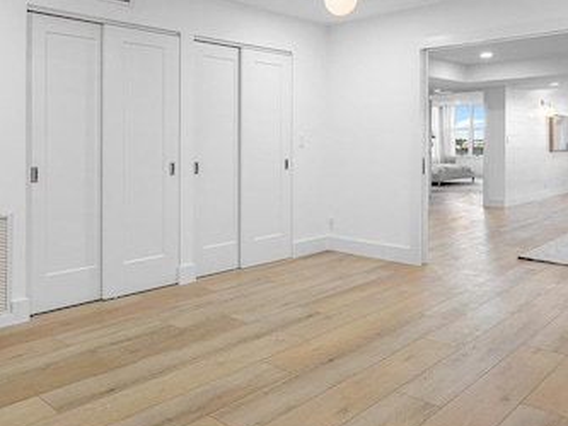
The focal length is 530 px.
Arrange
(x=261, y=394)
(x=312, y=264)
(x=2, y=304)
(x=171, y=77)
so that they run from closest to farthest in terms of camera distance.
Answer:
1. (x=261, y=394)
2. (x=2, y=304)
3. (x=171, y=77)
4. (x=312, y=264)

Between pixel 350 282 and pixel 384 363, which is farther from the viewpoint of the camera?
pixel 350 282

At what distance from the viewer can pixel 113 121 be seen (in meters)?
4.15

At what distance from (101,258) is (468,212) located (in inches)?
279

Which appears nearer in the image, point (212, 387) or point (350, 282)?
point (212, 387)

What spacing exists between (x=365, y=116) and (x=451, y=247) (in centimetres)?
192

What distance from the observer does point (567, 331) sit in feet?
11.7

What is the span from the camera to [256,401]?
8.56 feet

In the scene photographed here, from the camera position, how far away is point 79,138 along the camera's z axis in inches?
157

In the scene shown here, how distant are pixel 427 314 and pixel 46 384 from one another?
2469mm

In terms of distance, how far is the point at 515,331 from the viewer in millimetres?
3562

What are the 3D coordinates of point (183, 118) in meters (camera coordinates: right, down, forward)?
(-0.89, -0.84, 4.62)

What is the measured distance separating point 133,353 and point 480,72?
317 inches

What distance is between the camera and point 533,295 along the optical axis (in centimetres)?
438

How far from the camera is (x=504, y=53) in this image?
25.4 ft

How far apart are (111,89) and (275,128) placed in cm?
186

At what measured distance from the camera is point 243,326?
3.63m

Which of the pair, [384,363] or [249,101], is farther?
[249,101]

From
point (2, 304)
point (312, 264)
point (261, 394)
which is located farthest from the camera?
point (312, 264)

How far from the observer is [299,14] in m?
5.33

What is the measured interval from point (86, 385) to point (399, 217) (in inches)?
141

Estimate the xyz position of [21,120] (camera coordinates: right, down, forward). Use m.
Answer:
(-1.81, -0.64, 3.60)

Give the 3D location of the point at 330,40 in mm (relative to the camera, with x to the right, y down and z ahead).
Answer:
(520, -1968, 5904)
